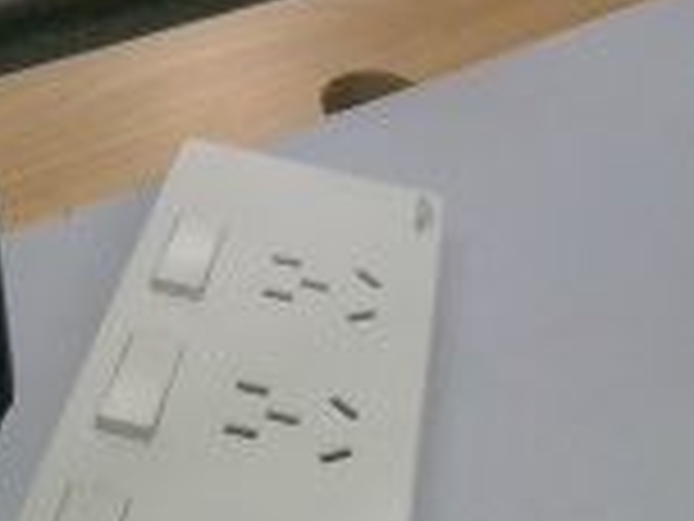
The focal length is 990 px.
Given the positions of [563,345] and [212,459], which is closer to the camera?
[212,459]

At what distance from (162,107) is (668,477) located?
0.740 ft

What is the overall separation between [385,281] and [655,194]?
0.135m

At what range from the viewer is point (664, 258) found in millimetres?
342

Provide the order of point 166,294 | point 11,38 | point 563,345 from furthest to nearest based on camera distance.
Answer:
1. point 11,38
2. point 563,345
3. point 166,294

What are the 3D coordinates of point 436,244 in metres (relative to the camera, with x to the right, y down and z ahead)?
(0.026, -0.005, 0.294)

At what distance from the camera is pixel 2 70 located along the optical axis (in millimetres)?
1311

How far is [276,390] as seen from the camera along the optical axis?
24.9cm

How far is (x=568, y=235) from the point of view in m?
0.343

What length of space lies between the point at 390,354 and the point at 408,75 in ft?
0.634

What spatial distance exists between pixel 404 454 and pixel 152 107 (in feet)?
0.644

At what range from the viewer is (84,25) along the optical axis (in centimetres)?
140.4

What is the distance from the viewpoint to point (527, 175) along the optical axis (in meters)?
0.360

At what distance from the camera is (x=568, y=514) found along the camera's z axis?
269 mm

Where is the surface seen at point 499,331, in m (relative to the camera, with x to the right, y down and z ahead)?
(0.047, 0.021, 0.308)

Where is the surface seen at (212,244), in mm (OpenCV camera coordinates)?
(-37, -5, 275)

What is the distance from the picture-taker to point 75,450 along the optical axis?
0.752 ft

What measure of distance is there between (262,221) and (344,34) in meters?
0.175

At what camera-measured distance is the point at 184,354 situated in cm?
25.2

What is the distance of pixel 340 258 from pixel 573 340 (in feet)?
0.265

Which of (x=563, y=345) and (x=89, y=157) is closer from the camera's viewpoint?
(x=563, y=345)

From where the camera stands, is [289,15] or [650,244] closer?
[650,244]

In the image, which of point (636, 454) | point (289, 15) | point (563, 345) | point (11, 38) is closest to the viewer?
point (636, 454)
